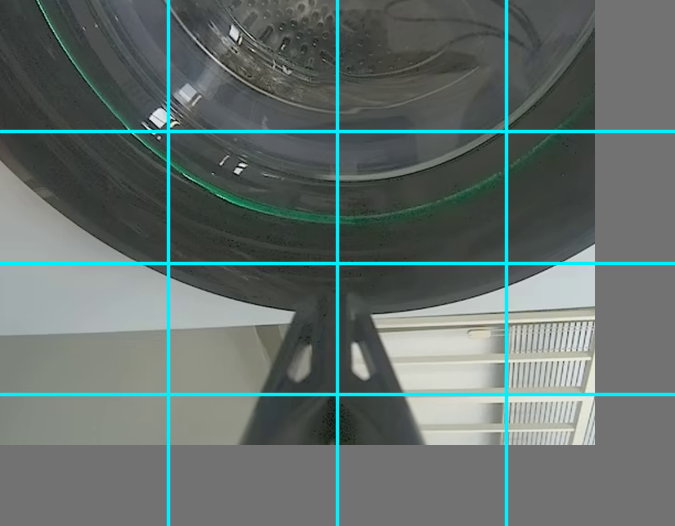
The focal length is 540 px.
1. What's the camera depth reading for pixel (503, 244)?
Roughly 13.6 inches
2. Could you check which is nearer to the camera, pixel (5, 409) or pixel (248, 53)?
Pixel (248, 53)
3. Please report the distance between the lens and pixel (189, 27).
Roughly 14.5 inches
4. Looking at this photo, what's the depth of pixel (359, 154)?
Roughly 14.6 inches
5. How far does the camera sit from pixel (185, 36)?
Roughly 14.5 inches
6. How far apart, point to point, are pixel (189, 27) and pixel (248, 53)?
Roughly 1.7 inches
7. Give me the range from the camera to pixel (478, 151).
Roughly 13.3 inches
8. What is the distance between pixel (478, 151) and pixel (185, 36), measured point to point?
Roughly 8.3 inches
